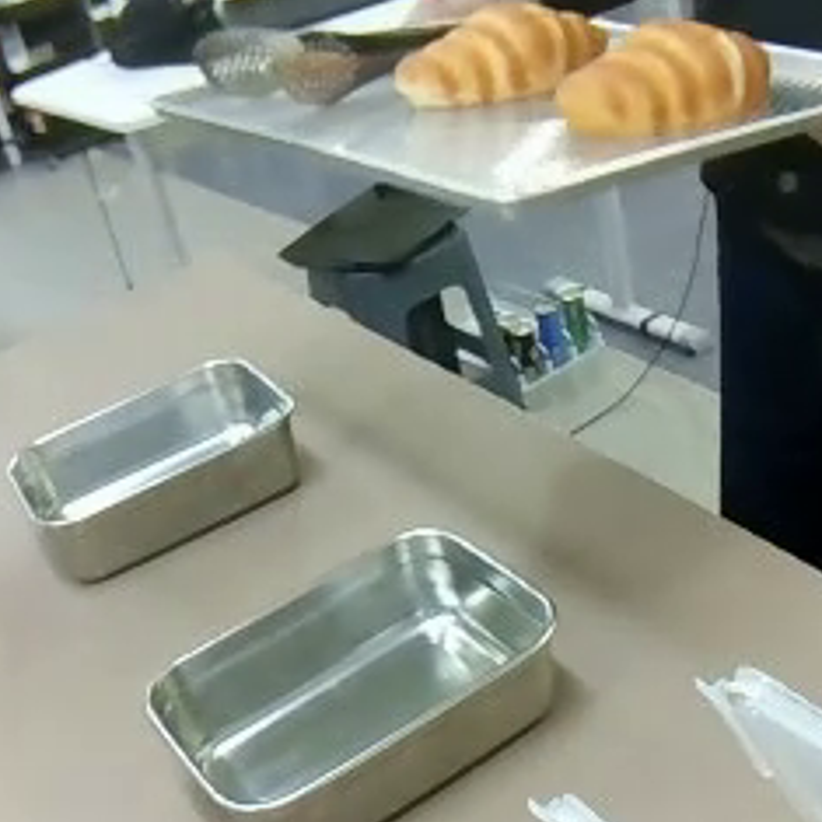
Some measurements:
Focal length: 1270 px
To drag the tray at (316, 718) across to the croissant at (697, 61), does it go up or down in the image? Up
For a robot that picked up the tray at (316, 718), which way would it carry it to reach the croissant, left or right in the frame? Right
